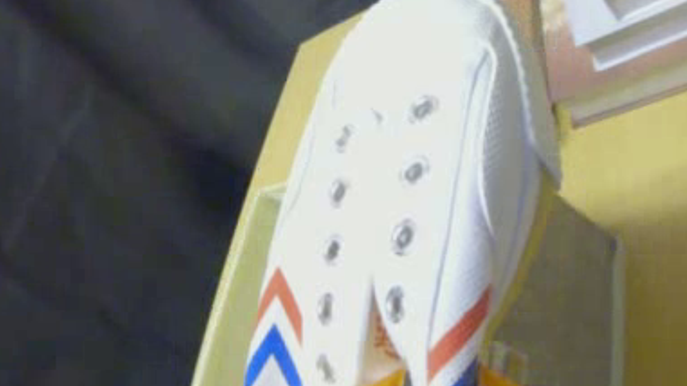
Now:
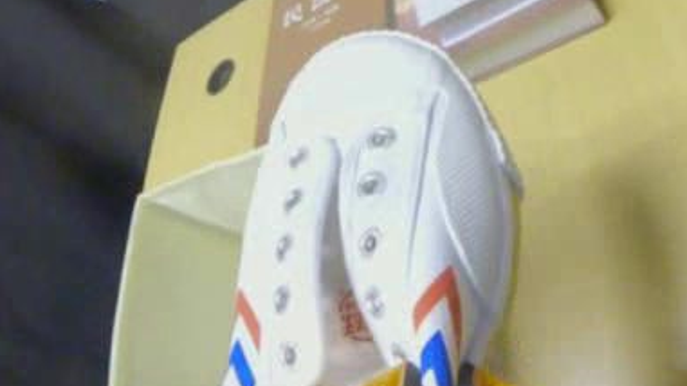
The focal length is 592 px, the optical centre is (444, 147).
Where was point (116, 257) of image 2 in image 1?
[218, 253]
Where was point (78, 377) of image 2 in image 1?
[150, 365]
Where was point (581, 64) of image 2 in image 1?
out of view
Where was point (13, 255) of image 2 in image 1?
[104, 235]
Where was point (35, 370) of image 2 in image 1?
[106, 352]
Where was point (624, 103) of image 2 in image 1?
out of view
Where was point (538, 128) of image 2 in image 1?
out of view
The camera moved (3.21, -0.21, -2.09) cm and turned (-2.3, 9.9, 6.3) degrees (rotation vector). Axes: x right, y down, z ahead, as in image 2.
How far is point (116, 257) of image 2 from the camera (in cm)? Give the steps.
Match in image 1: (218, 253)
Lens distortion: too large to triangulate
Depth by eye ≈ 88.6 cm
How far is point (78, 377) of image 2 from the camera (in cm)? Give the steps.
Match in image 1: (150, 365)
Lens distortion: too large to triangulate
Depth by eye ≈ 73.3 cm
